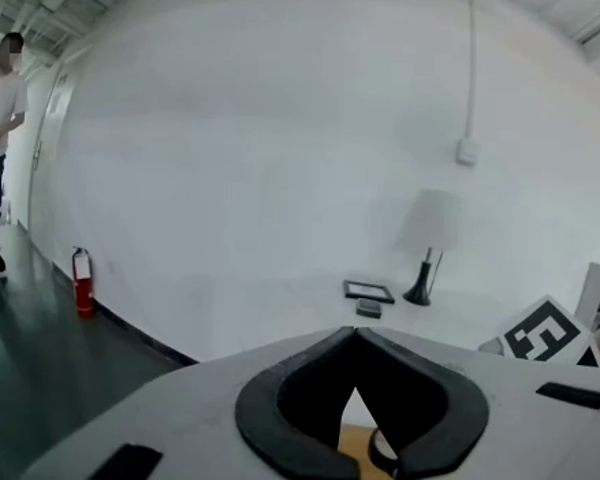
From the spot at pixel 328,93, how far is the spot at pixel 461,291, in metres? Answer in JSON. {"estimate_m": 1.01}
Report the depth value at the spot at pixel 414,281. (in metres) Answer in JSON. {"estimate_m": 0.73}
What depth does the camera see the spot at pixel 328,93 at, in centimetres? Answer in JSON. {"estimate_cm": 73}
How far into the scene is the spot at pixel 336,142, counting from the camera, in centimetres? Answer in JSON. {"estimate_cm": 75}
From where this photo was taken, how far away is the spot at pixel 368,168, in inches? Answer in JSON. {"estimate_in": 29}
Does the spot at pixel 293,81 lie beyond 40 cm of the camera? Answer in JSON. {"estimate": true}
